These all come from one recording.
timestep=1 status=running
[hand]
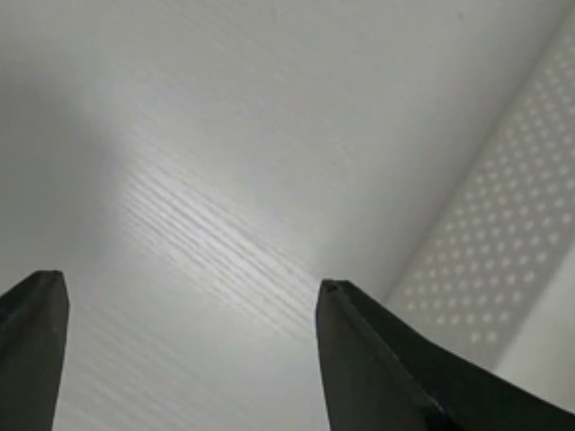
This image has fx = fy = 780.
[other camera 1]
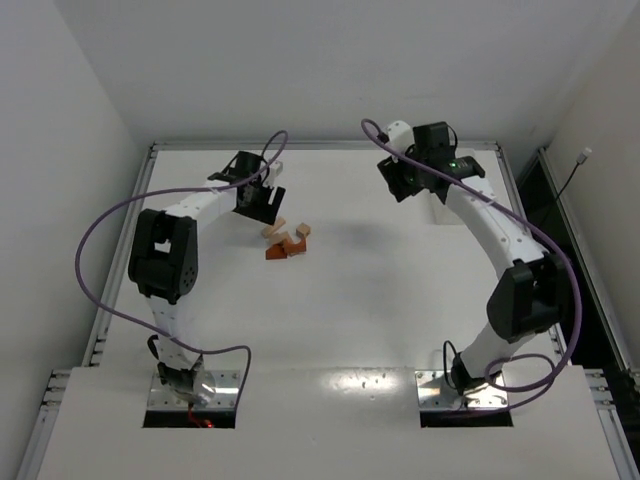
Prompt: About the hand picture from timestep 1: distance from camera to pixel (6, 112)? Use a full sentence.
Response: The depth of pixel (6, 112) is 32.4cm.

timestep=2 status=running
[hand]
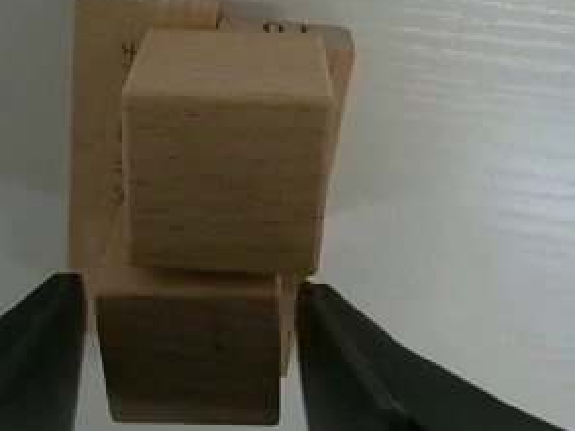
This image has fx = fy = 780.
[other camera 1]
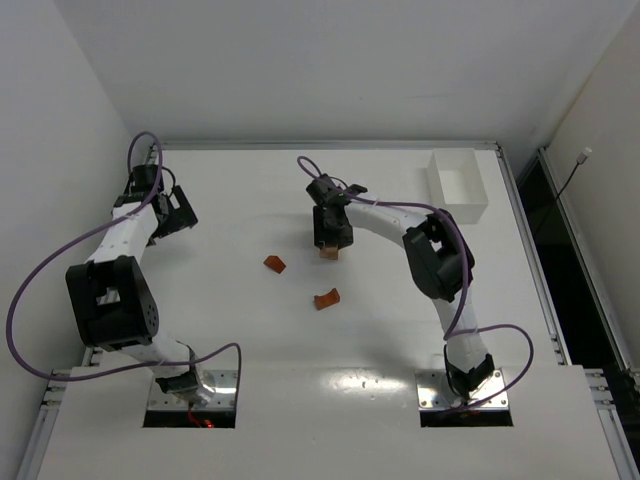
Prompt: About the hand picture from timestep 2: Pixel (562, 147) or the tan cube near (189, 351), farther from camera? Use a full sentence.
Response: Of pixel (562, 147) and the tan cube near (189, 351), the camera is farther from pixel (562, 147).

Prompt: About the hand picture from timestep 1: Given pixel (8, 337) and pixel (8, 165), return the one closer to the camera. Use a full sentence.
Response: In the depth comparison of pixel (8, 337) and pixel (8, 165), the closer one is pixel (8, 337).

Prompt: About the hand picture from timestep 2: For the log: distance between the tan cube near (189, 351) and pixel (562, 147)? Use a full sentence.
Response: Measured in 3D, the distance from the tan cube near (189, 351) to pixel (562, 147) is 8.4cm.

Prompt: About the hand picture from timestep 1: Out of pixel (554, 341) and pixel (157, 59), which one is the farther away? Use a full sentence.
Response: Of pixel (554, 341) and pixel (157, 59), the one farther from the camera is pixel (554, 341).

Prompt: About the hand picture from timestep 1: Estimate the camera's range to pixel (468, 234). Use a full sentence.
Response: The range from the camera to pixel (468, 234) is 36.9cm.

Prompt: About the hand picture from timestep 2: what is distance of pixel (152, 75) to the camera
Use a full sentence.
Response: Measured from the camera, pixel (152, 75) is 10.9cm away.

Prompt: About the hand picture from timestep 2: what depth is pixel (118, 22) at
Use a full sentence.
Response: Looking through the camera, pixel (118, 22) is about 12.9cm away.

